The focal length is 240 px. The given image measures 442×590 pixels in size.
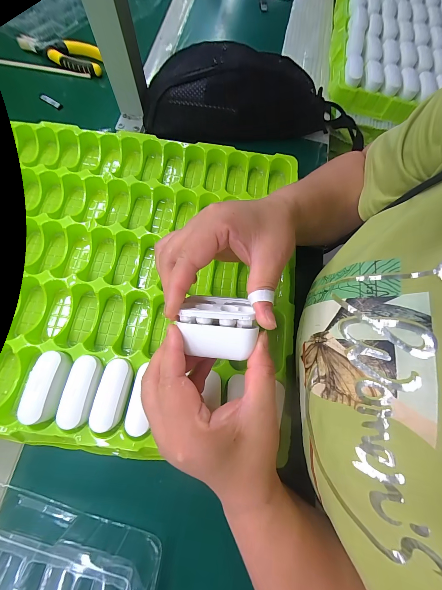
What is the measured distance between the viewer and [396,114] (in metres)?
0.423

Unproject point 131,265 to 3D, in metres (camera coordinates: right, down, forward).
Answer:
(-0.116, -0.038, 0.316)

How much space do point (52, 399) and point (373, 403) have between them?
281 millimetres

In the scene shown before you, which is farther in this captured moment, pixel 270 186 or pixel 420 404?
pixel 270 186

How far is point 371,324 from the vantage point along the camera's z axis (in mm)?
184

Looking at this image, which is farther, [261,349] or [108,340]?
[108,340]

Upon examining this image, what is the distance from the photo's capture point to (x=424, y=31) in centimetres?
45.6

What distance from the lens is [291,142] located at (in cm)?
40.5

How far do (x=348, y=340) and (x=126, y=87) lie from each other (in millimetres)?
445

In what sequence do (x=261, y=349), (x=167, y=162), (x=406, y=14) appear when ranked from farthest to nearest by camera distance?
1. (x=406, y=14)
2. (x=167, y=162)
3. (x=261, y=349)

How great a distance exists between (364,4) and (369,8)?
0.040ft

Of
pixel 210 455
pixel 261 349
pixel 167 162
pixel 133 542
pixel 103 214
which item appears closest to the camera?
pixel 210 455

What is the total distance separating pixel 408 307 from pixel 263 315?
0.330 ft

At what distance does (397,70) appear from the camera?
0.421m

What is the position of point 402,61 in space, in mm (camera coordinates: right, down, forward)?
(319, -410, 429)

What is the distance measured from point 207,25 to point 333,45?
11.26 inches

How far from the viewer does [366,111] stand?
424 millimetres

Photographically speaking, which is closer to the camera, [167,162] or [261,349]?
[261,349]

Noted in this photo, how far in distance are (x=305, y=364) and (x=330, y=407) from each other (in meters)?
0.039

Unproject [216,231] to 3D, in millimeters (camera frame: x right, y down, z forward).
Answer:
(-3, -47, 180)

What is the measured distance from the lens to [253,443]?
0.167 m

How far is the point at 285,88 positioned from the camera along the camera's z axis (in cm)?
34.1

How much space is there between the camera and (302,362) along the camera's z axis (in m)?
0.225
